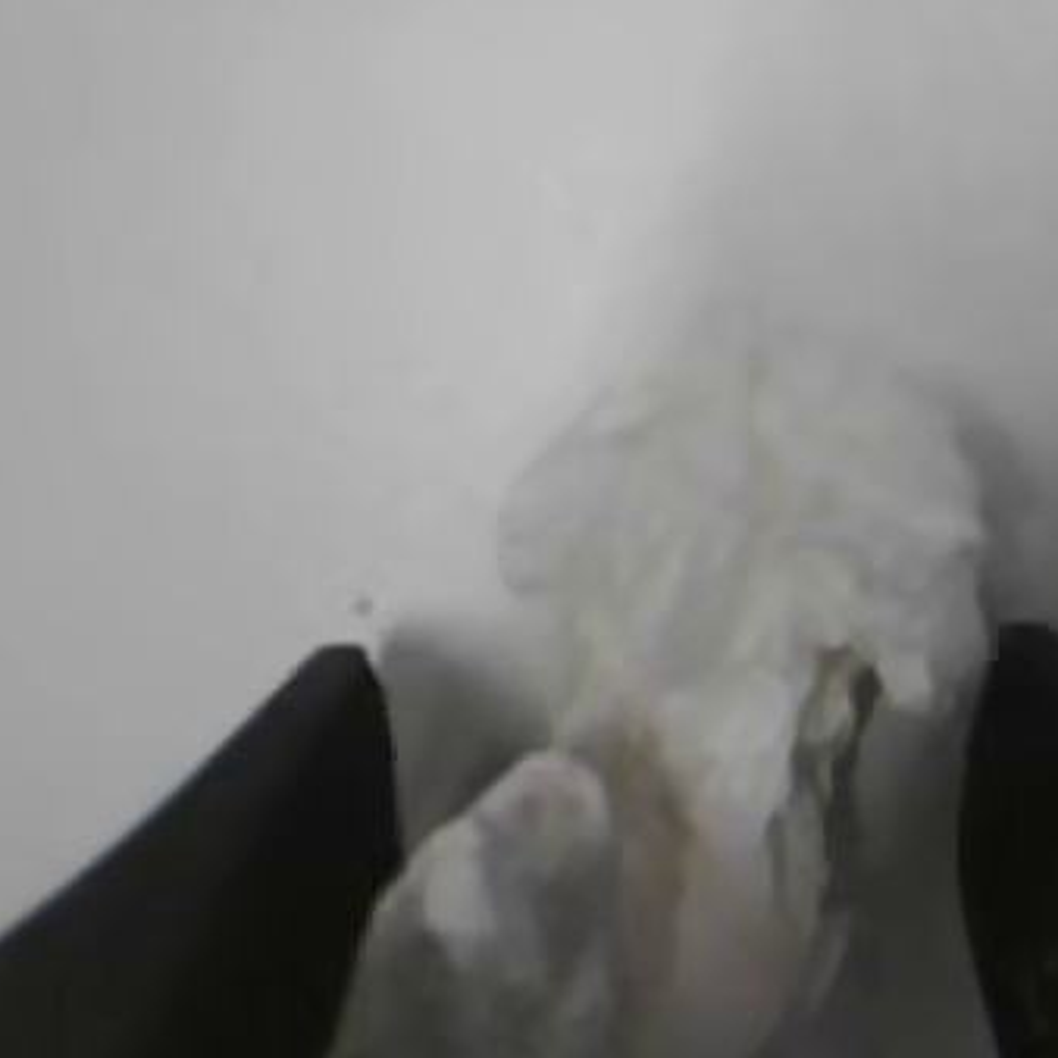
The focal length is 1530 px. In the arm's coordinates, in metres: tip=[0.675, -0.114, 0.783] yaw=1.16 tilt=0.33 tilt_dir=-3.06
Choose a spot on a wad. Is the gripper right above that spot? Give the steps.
Wad: at (743, 546)
Spot straight below the gripper: (690, 775)
Gap right in the image ≈ 0.005 m
Gap up in the image ≈ 0.021 m
Image right, in the arm's axes = (cos(yaw), sin(yaw)) = (cos(1.16), sin(1.16)) = (0.399, 0.917)
Image up, in the arm's axes = (-sin(yaw), cos(yaw)) = (-0.917, 0.399)
Move = gap right × image right + gap up × image up = 0.005 × (0.399, 0.917) + 0.021 × (-0.917, 0.399) = (-0.017, 0.013) m
New position = tip + move = (0.675, -0.114) + (-0.017, 0.013) = (0.658, -0.101) m
Distance to move = √((-0.017)² + 0.013²) = 0.021 m
Lined up (within 0.02 m)? 0.021 ≥ 0.02, so no
